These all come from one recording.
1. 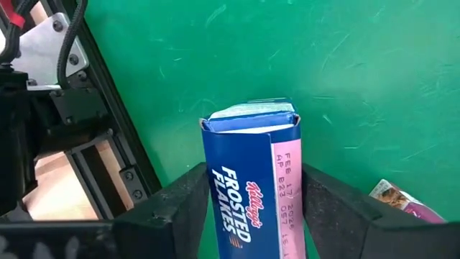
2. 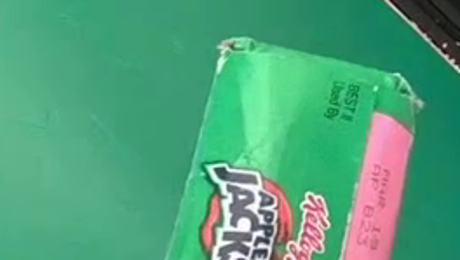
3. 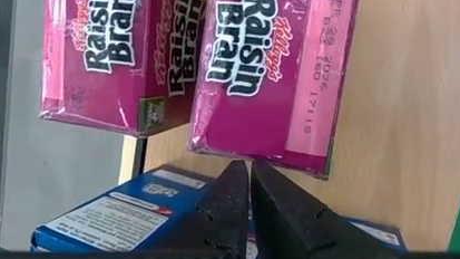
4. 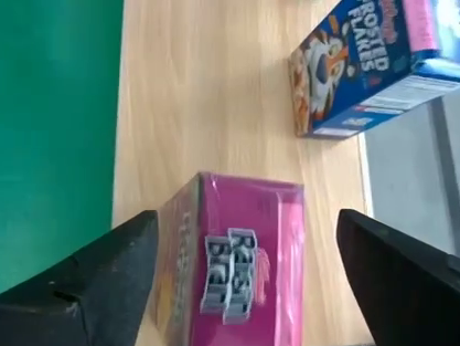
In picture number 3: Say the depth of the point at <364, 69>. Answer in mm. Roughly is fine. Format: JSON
{"estimate_mm": 208}
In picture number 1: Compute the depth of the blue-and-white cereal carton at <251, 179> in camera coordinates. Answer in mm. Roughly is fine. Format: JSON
{"estimate_mm": 90}
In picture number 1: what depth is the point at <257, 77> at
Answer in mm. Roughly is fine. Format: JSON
{"estimate_mm": 199}
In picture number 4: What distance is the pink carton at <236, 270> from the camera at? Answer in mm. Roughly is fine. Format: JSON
{"estimate_mm": 113}
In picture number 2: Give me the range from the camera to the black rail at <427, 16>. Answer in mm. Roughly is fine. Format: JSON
{"estimate_mm": 258}
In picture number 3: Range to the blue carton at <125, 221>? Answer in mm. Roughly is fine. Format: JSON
{"estimate_mm": 160}
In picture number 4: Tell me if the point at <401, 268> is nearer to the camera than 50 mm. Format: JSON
{"estimate": false}
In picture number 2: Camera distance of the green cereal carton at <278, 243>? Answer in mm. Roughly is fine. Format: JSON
{"estimate_mm": 94}
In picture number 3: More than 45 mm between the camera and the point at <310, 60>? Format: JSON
{"estimate": true}
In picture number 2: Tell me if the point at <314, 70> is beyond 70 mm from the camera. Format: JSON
{"estimate": true}
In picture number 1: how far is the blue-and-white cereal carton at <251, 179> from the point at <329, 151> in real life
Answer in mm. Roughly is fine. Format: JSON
{"estimate_mm": 138}
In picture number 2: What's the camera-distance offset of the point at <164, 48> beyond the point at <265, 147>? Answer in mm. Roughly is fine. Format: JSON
{"estimate_mm": 139}
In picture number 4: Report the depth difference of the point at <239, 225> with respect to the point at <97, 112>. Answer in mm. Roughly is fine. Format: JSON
{"estimate_mm": -165}
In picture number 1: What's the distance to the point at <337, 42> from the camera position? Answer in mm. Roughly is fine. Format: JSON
{"estimate_mm": 183}
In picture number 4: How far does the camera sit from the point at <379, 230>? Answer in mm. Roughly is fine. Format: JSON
{"estimate_mm": 90}
